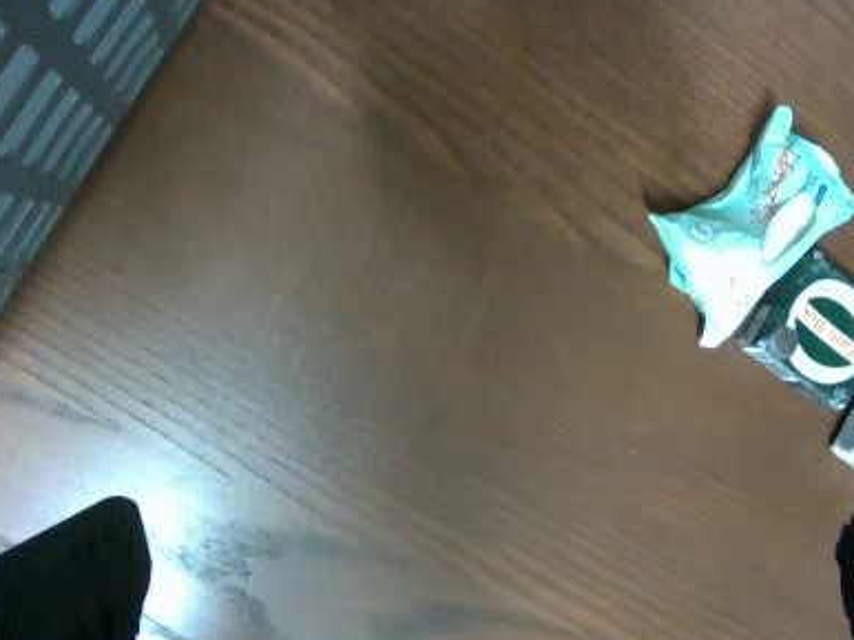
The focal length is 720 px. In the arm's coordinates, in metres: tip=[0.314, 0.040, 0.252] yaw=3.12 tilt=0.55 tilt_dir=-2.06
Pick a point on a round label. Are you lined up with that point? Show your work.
Round label: pixel (832, 322)
Spot straight below the gripper: (341, 373)
Error right in the image ≈ 0.255 m
Error up in the image ≈ 0.026 m
Image right, in the arm's axes = (cos(yaw), sin(yaw)) = (cos(3.12), sin(3.12)) = (-1.000, 0.022)
Image up, in the arm's axes = (-sin(yaw), cos(yaw)) = (-0.022, -1.000)
Move = error right × image right + error up × image up = 0.255 × (-1.000, 0.022) + 0.026 × (-0.022, -1.000) = (-0.256, -0.020) m
Target = tip + move = (0.314, 0.040) + (-0.256, -0.020) = (0.058, 0.020) m
Length of the move = √((-0.256)² + (-0.020)²) = 0.257 m
Lined up (within 0.02 m)? 0.257 ≥ 0.02, so no
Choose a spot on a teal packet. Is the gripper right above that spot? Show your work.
Teal packet: pixel (744, 233)
Spot straight below the gripper: (341, 373)
Error right in the image ≈ 0.197 m
Error up in the image ≈ 0.070 m
Image right, in the arm's axes = (cos(yaw), sin(yaw)) = (cos(3.12), sin(3.12)) = (-1.000, 0.022)
Image up, in the arm's axes = (-sin(yaw), cos(yaw)) = (-0.022, -1.000)
Move = error right × image right + error up × image up = 0.197 × (-1.000, 0.022) + 0.070 × (-0.022, -1.000) = (-0.199, -0.066) m
Target = tip + move = (0.314, 0.040) + (-0.199, -0.066) = (0.115, -0.026) m
Length of the move = √((-0.199)² + (-0.066)²) = 0.210 m
Lined up (within 0.02 m)? 0.210 ≥ 0.02, so no
